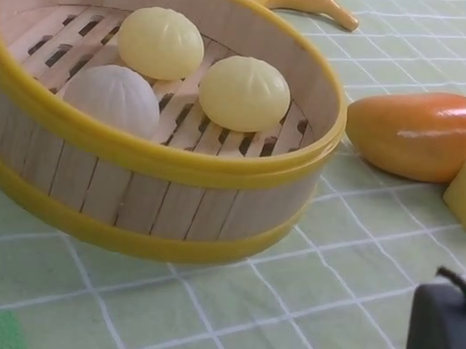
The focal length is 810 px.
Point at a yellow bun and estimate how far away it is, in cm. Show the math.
Position in the image: (160, 38)
Edges: (119, 29), (202, 57)
Size in pixels = √((202 − 119)² + (57 − 29)²) = 88 px
Actual size ≈ 5.3 cm
Depth = focal length × actual size / size in pixels = 810 × 5.3 / 88 = 48.8 cm
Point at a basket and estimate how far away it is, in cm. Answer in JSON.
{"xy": [188, 196], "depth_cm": 38.4}
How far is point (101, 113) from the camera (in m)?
0.397
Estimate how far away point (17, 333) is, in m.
0.300
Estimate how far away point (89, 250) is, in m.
0.395
